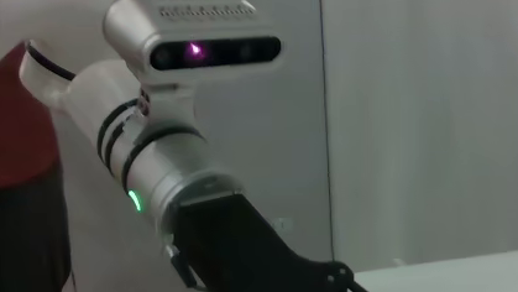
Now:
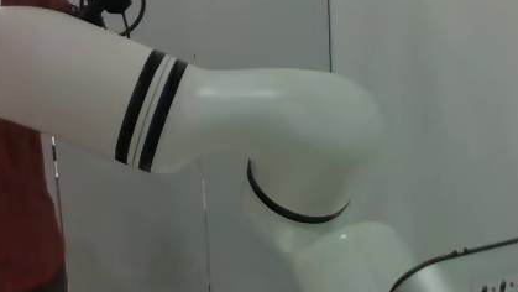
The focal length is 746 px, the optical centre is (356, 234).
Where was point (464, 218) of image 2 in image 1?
[456, 98]
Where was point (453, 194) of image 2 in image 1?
[445, 74]
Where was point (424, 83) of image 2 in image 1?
out of view
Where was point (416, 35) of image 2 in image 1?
out of view
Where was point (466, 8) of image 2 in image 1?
out of view
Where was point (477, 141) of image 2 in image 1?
[471, 16]
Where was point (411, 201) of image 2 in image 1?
[402, 83]
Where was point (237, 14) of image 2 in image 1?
out of view
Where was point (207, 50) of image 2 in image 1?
out of view
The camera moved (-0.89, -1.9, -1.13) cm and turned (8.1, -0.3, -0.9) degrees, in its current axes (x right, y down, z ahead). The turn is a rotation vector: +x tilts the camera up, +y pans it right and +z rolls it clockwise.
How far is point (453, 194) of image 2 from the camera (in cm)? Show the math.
Same point in image 1: (445, 74)
Lens distortion: small
With the camera's turn undone = (445, 74) rotated by (-8.1, 0.3, 0.9) degrees = (449, 183)
Parallax in y = 183 - 194 = -11 px
Pixels from centre = 183 - 234 = -51 px
Depth = (focal length · move down - pixels from centre · move ahead) / parallax = (746 · (-1.9) - (-51) · (-1.13)) / (-11) = (-1417.4 - 57.63) / (-11) = -1475.03 / (-11) = 134.1 cm
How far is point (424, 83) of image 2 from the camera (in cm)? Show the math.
Same point in image 1: out of view, so can't triangulate
Depth ≈ 141.2 cm
